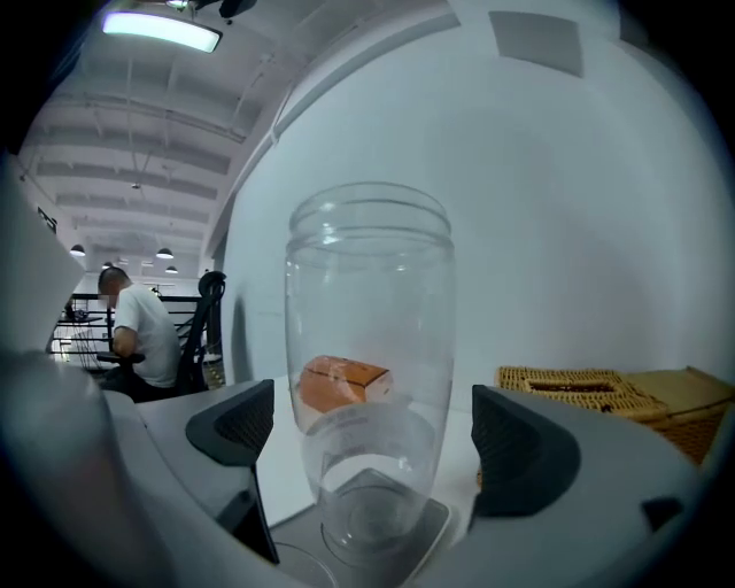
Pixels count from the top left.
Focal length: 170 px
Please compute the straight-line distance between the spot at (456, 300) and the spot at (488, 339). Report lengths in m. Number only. 0.076
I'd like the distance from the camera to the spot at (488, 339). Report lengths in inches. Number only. 8.6
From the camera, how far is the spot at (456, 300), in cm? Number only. 25.2
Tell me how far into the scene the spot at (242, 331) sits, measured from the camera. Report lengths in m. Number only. 0.893
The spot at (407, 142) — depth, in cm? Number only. 31.4
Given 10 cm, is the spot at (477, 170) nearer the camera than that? No
